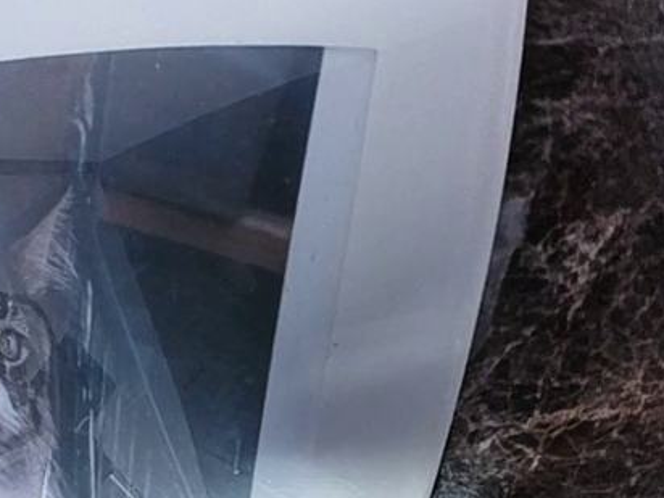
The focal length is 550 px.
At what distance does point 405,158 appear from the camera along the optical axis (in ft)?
0.32

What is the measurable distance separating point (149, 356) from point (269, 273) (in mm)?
39

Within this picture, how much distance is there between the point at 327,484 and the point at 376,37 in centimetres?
8.9

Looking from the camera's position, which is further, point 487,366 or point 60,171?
point 60,171

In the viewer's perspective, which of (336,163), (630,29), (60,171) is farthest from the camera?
(60,171)

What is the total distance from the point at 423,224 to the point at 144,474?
3.72 inches

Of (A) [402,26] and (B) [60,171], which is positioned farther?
(B) [60,171]

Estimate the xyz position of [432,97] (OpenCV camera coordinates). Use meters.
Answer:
(0.018, -0.027, 0.094)

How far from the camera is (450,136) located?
9.3 centimetres

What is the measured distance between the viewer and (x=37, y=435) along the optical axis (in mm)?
145

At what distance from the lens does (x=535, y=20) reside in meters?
0.09

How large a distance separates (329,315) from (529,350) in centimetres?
3.8

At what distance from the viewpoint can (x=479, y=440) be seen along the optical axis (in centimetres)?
9.7

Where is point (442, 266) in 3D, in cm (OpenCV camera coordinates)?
(2.0, 0.3, 9.6)

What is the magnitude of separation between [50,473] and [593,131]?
0.17 metres

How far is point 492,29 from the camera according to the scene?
90 millimetres

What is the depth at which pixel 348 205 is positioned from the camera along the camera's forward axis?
0.10 m

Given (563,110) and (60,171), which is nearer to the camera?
(563,110)

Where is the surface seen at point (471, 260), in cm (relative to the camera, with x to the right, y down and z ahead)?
(2.4, 0.2, 9.5)

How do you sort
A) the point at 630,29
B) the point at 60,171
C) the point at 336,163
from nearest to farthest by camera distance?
the point at 630,29, the point at 336,163, the point at 60,171

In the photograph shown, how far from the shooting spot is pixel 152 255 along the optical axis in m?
0.12

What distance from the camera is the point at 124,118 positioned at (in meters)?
0.12

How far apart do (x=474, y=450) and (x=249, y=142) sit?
2.93 inches
